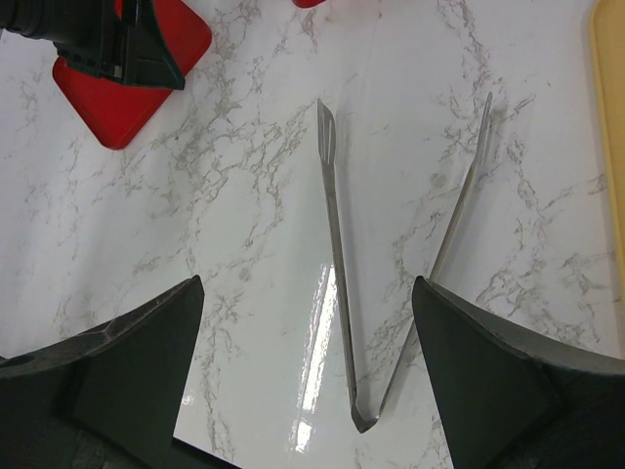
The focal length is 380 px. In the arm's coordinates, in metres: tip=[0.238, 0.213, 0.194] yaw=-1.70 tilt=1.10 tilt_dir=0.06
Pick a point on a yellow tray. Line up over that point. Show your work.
Yellow tray: at (604, 68)
Where the gripper would land: (387, 300)
Gap right in the picture ≈ 0.172 m
Gap up in the picture ≈ 0.167 m
Picture right, in the arm's axes = (cos(yaw), sin(yaw)) = (cos(-1.70), sin(-1.70)) = (-0.129, -0.992)
Picture up, in the arm's axes = (-sin(yaw), cos(yaw)) = (0.992, -0.129)
Move = gap right × picture right + gap up × picture up = 0.172 × (-0.129, -0.992) + 0.167 × (0.992, -0.129) = (0.143, -0.192) m
Target = tip + move = (0.238, 0.213) + (0.143, -0.192) = (0.381, 0.021) m
Length of the move = √(0.143² + (-0.192)²) = 0.239 m
Lined up before the move (within 0.02 m)? 0.239 ≥ 0.02, so no
